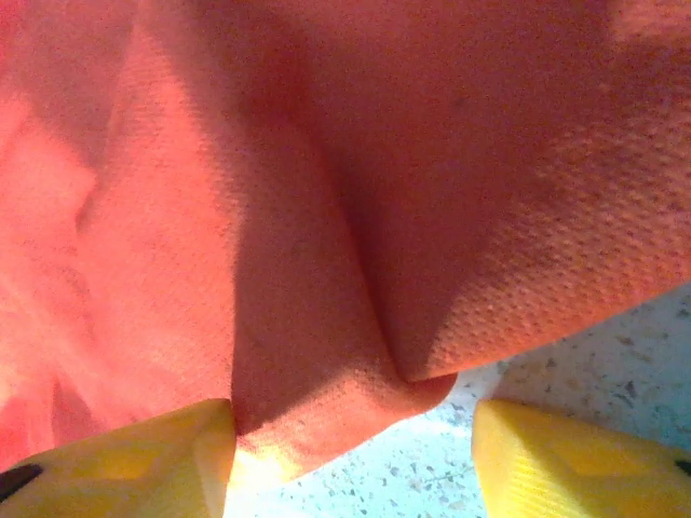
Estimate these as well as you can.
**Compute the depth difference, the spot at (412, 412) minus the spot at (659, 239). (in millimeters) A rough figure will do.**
27

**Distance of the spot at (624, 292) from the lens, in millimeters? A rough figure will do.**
67

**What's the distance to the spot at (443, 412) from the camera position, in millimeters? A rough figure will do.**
97

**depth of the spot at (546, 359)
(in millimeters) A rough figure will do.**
84

